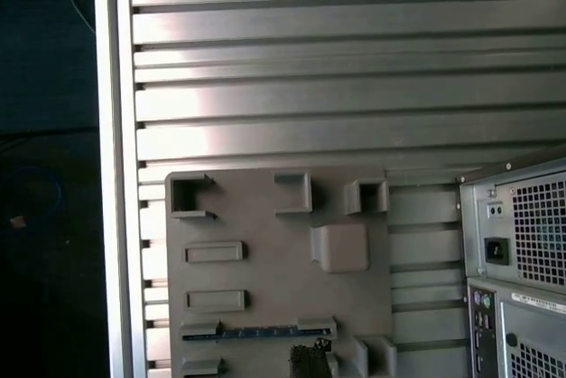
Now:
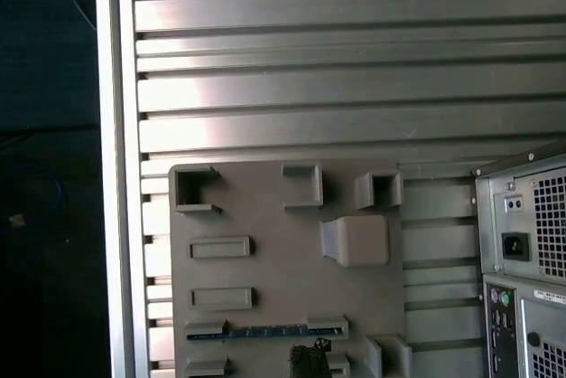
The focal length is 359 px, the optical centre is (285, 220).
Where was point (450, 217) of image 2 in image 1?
[437, 222]
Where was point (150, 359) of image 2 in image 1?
[147, 359]
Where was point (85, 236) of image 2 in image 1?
[85, 237]
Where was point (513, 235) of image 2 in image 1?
[494, 240]
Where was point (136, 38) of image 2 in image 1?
[134, 50]
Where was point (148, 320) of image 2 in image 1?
[145, 321]
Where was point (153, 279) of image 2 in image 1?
[150, 282]
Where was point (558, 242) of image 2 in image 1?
[534, 248]
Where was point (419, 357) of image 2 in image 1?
[404, 357]
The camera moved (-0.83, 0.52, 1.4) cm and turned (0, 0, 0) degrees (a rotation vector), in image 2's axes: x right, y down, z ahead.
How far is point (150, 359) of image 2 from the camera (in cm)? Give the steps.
Match in image 1: (147, 359)
Lens distortion: small
With the camera's turn undone = (147, 359) rotated by (0, 0, 0) degrees = (147, 359)
Parallax in x = 147 − 150 = -3 px, too small to triangulate
Estimated depth ≈ 33.7 cm
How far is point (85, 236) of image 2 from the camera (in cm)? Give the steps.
Match in image 1: (85, 237)
Lens distortion: small
With the camera's turn undone = (85, 237) rotated by (0, 0, 0) degrees = (85, 237)
Parallax in y = 237 − 236 = 1 px, too small to triangulate
Estimated depth ≈ 115.3 cm
